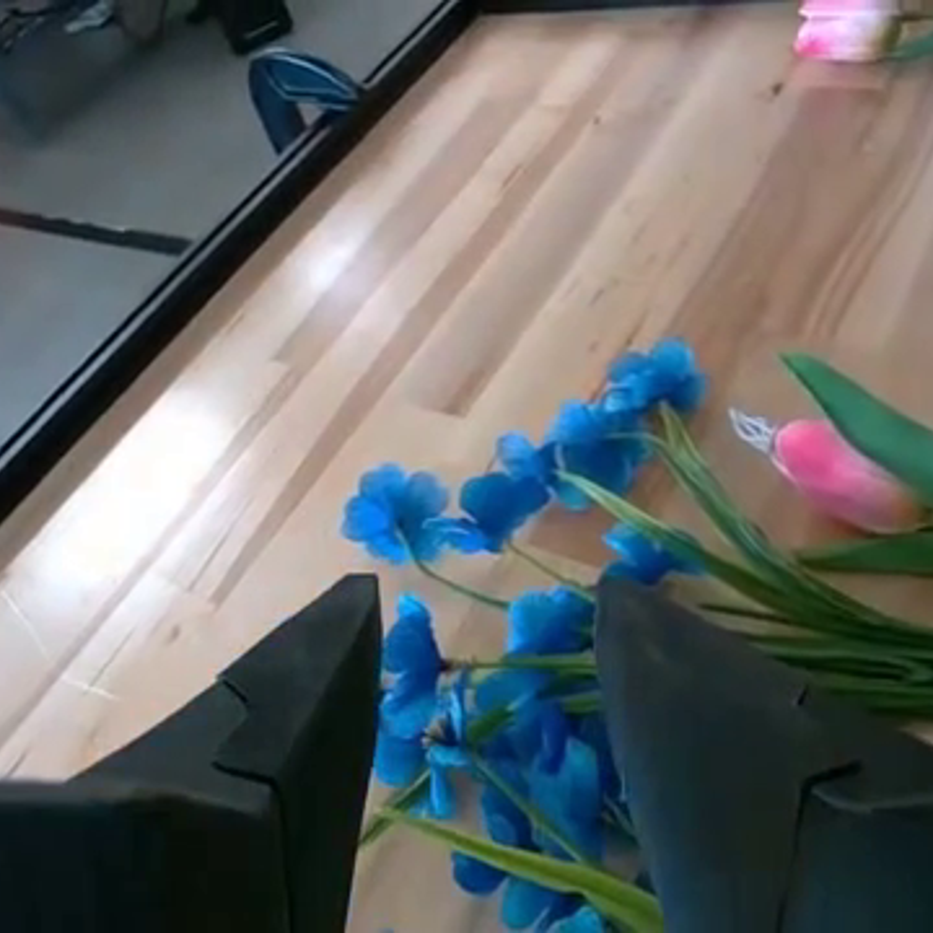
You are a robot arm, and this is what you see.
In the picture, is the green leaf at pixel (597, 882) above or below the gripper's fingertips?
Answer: Below
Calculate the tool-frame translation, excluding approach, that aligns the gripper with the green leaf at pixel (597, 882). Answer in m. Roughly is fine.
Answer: Right: 0.03 metres, down: 0.10 metres
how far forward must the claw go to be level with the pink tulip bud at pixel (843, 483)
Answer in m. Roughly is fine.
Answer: Approx. 0.13 metres
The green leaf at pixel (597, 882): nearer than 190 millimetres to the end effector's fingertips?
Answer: Yes
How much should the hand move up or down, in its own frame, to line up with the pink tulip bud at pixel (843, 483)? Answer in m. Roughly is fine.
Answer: Down: 0.03 metres
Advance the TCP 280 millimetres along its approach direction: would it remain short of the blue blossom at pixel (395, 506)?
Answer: No
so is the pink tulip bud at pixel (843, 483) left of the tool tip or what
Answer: No
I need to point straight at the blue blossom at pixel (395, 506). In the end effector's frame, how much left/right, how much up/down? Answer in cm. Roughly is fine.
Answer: Left: 2 centimetres, down: 5 centimetres
